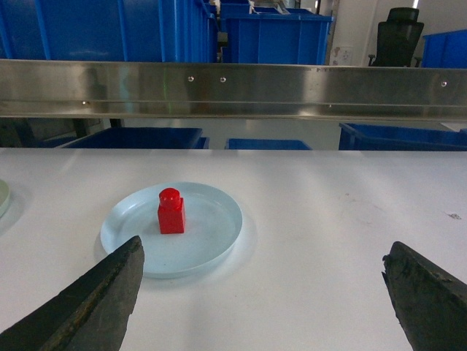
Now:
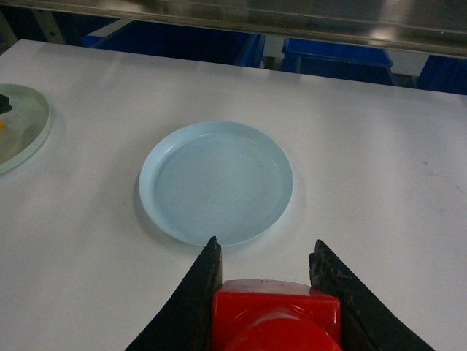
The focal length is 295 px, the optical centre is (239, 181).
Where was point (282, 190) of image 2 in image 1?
[234, 226]
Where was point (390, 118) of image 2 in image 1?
[313, 169]
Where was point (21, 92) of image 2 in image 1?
out of view
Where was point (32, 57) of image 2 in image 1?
out of view
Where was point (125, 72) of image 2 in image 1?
[84, 161]
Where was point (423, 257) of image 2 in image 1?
[363, 258]
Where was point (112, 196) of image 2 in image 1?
[72, 252]
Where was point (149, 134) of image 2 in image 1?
[108, 201]
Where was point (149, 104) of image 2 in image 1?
[107, 180]
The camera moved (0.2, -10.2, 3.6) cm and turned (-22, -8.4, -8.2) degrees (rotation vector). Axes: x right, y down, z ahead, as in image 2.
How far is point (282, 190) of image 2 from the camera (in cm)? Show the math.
Same point in image 1: (234, 226)
Lens distortion: small
Without the rotation = (234, 226) rotated by (22, 8.4, 8.2) degrees = (280, 113)
Disparity in y = 113 - 190 = -77 px
Pixels from centre = 113 - 181 = -68 px
Depth = (focal length · move down - pixels from centre · move ahead) / disparity = (295 · (-10.2) - (-68) · 3.6) / (-77) = (-3009 - (-244.8)) / (-77) = -2764.2 / (-77) = 35.9 cm
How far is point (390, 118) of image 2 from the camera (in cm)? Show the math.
Same point in image 1: (313, 169)
Lens distortion: small
Without the rotation = (313, 169) rotated by (22, 8.4, 8.2) degrees = (381, 60)
Disparity in y = 60 - 118 = -58 px
Pixels from centre = 60 - 181 = -121 px
Depth = (focal length · move down - pixels from centre · move ahead) / disparity = (295 · (-10.2) - (-121) · 3.6) / (-58) = (-3009 - (-435.6)) / (-58) = -2573.4 / (-58) = 44.4 cm
